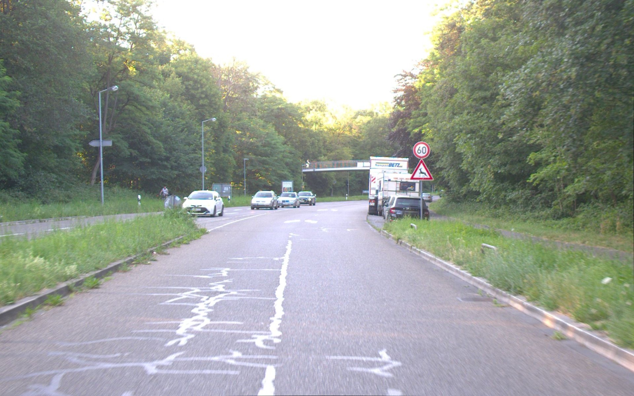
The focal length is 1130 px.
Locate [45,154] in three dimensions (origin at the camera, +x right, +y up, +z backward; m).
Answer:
(-17.69, 2.56, -74.33)

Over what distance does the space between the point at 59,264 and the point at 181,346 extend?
703 centimetres

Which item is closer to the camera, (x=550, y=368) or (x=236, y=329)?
(x=550, y=368)

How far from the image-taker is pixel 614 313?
480 inches

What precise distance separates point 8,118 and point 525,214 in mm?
26625

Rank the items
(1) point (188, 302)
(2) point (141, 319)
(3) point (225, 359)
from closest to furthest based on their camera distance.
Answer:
(3) point (225, 359) → (2) point (141, 319) → (1) point (188, 302)

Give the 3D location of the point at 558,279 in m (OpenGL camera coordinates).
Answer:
(3.17, -1.11, -14.72)

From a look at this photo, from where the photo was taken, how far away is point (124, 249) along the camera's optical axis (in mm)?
22702

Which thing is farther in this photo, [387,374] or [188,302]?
[188,302]

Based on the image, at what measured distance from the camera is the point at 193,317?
45.1 feet

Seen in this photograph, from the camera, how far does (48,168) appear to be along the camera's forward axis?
7299 cm

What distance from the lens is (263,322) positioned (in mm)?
13384

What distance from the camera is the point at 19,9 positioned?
231 ft

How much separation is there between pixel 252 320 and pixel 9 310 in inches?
111

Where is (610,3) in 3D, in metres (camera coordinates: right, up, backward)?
(4.73, 3.03, -18.11)

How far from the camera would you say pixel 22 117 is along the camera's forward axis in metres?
69.1

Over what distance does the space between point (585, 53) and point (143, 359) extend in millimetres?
10185

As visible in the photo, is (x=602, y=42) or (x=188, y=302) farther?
(x=602, y=42)

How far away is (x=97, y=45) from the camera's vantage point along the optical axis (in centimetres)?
6932

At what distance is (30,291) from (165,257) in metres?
10.4

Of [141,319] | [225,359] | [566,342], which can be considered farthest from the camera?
[141,319]

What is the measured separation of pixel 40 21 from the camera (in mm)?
66641

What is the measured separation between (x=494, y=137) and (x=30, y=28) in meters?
30.4
